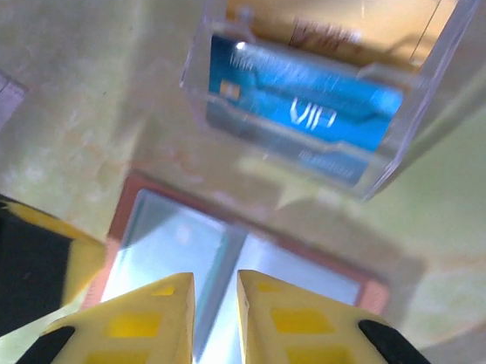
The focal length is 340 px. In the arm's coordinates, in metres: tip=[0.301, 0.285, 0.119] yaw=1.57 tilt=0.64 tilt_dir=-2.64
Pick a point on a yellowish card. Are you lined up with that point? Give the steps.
Yellowish card: at (329, 16)
Where the gripper would land if lowered straight down: (275, 241)
Error right in the picture: about 0.035 m
Error up in the picture: about 0.100 m
Picture right, in the arm's axes = (cos(yaw), sin(yaw)) = (cos(1.57), sin(1.57)) = (0.001, 1.000)
Picture up, in the arm's axes = (-sin(yaw), cos(yaw)) = (-1.000, 0.001)
Move = error right * picture right + error up * picture up = 0.035 * (0.001, 1.000) + 0.100 * (-1.000, 0.001) = (-0.100, 0.035) m
New position = tip + move = (0.301, 0.285) + (-0.100, 0.035) = (0.201, 0.320) m
Distance to move = sqrt((-0.100)^2 + 0.035^2) = 0.106 m
Lined up (within 0.02 m)? 0.106 >= 0.02, so no
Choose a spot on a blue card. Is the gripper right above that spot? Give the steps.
Blue card: at (303, 106)
Where the gripper would land if lowered straight down: (275, 241)
Error right in the picture: about 0.021 m
Error up in the picture: about 0.065 m
Picture right, in the arm's axes = (cos(yaw), sin(yaw)) = (cos(1.57), sin(1.57)) = (0.001, 1.000)
Picture up, in the arm's axes = (-sin(yaw), cos(yaw)) = (-1.000, 0.001)
Move = error right * picture right + error up * picture up = 0.021 * (0.001, 1.000) + 0.065 * (-1.000, 0.001) = (-0.065, 0.021) m
New position = tip + move = (0.301, 0.285) + (-0.065, 0.021) = (0.236, 0.306) m
Distance to move = sqrt((-0.065)^2 + 0.021^2) = 0.068 m
Lined up (within 0.02 m)? 0.068 >= 0.02, so no
